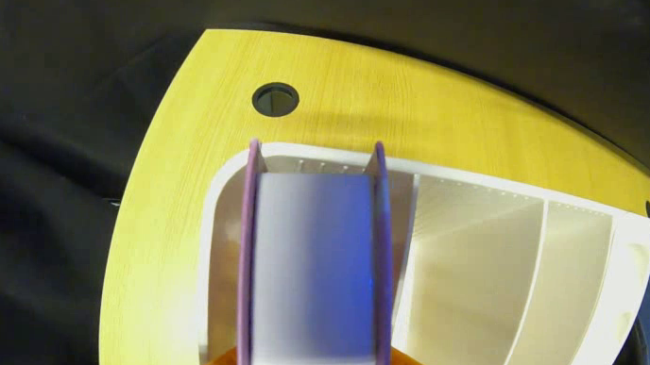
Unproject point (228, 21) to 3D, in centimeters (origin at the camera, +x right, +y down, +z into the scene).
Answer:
(-14.5, -29.0, 39.2)

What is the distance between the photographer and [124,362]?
0.757 ft

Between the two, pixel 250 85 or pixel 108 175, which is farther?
pixel 108 175

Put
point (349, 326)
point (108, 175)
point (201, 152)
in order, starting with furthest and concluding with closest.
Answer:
1. point (108, 175)
2. point (201, 152)
3. point (349, 326)

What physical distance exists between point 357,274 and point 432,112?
370mm

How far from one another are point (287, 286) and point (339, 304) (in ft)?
0.054

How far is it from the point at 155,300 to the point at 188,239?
0.290ft

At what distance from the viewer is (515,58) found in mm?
312

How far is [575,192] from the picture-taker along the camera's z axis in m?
0.380

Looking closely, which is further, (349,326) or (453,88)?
(453,88)

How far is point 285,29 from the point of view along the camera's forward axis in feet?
1.347

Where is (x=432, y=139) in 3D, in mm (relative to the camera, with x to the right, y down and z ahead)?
(142, -68, 382)

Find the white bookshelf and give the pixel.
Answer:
(515, 277)

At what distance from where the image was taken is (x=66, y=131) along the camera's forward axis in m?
0.357

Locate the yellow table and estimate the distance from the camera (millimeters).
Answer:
(156, 249), 291 millimeters

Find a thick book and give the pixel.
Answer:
(314, 268)

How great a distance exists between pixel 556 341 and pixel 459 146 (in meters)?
0.299

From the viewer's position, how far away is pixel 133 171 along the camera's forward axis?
0.320 metres

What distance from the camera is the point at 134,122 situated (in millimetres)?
454

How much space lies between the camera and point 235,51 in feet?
1.311
